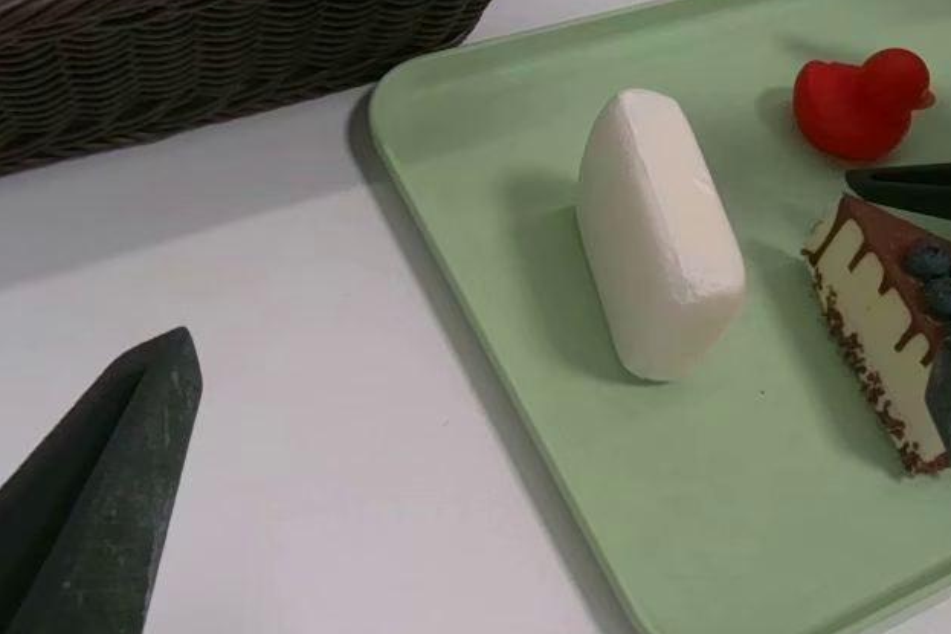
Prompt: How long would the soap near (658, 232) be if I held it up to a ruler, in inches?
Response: About 3.7 in.

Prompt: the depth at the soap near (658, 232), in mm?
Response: It's about 305 mm away.

